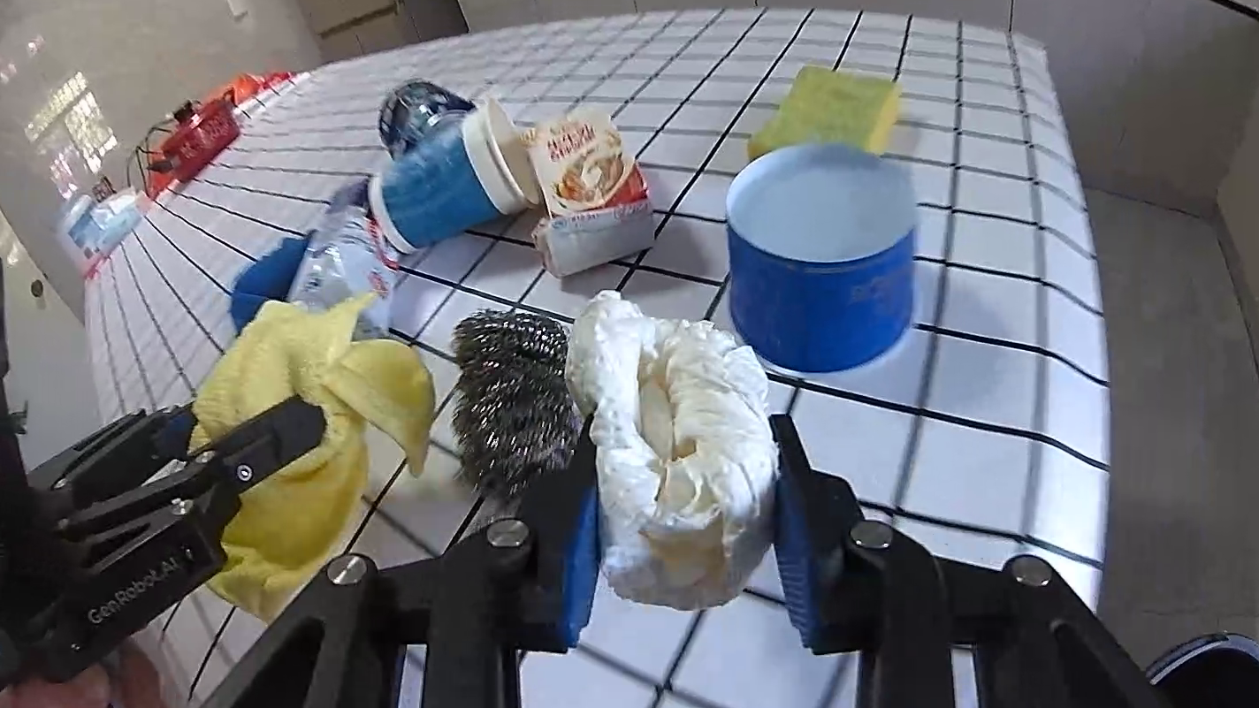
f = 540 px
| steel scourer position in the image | (x=512, y=398) |
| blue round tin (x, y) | (x=821, y=265) |
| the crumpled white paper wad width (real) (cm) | 3.4 |
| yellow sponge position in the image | (x=830, y=110) |
